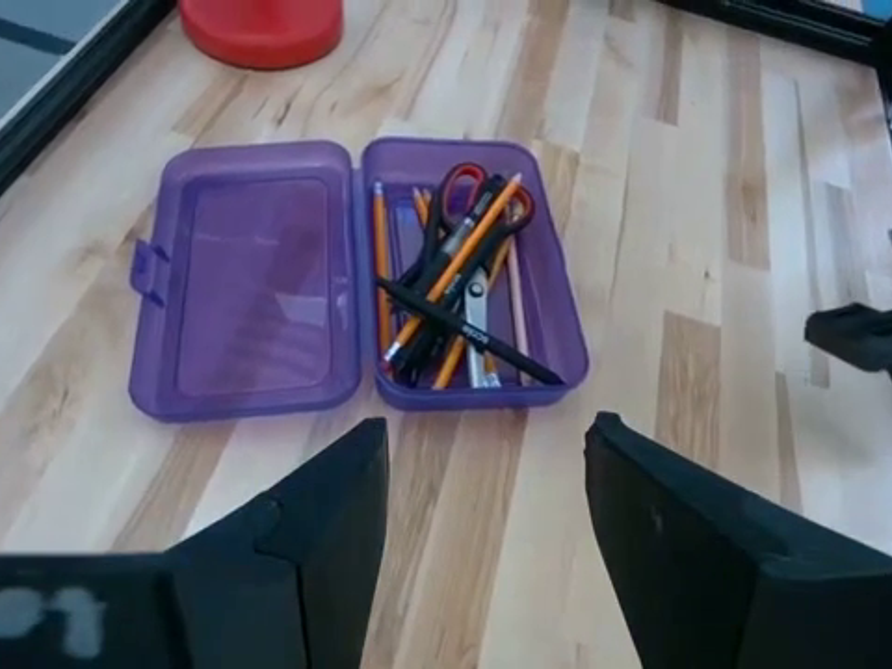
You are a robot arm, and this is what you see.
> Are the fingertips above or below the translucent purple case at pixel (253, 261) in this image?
below
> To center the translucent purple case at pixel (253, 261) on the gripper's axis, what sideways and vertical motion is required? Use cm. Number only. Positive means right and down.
-14.2, 3.8
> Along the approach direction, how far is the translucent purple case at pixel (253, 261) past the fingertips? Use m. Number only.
0.325
